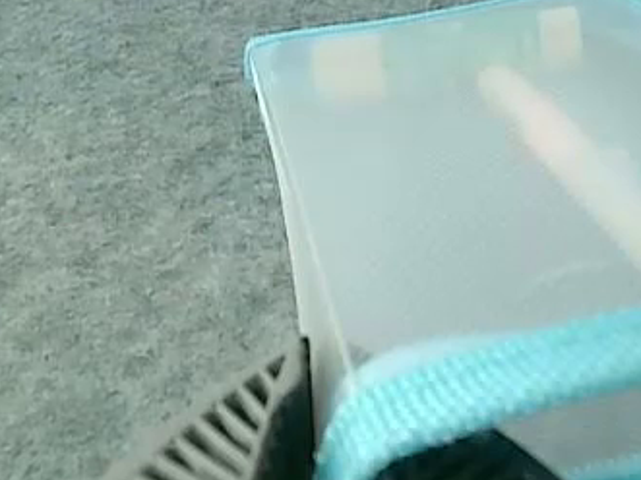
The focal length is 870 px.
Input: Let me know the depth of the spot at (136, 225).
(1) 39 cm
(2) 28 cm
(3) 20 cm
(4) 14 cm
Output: (2) 28 cm
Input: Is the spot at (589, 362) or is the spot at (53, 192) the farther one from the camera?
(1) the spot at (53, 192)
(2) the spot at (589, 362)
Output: (1) the spot at (53, 192)
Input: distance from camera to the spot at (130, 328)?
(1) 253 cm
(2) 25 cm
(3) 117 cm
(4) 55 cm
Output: (2) 25 cm
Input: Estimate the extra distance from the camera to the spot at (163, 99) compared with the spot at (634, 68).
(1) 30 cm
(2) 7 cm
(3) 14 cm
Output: (2) 7 cm
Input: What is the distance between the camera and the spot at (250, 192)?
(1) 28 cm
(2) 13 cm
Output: (1) 28 cm
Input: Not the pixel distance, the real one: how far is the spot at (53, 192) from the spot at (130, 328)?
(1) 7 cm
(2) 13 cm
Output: (1) 7 cm
